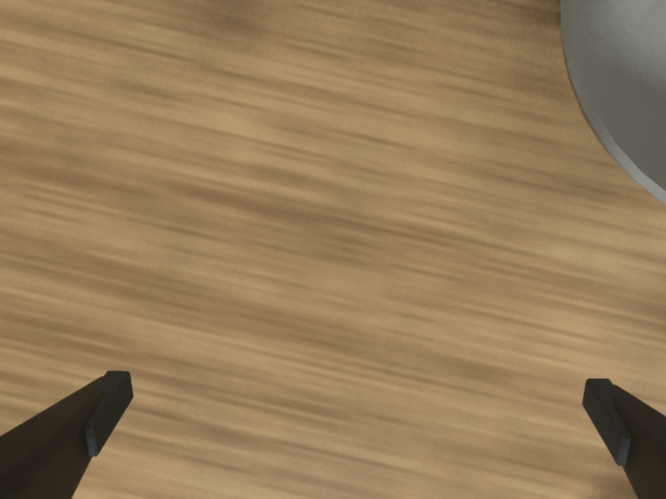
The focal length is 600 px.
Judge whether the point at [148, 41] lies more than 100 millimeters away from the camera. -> yes
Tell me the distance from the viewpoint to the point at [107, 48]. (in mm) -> around 222 millimeters
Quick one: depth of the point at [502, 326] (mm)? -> around 216 millimeters
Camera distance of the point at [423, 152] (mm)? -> around 218 millimeters
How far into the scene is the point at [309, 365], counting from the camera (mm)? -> around 218 millimeters
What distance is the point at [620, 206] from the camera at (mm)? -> around 216 millimeters
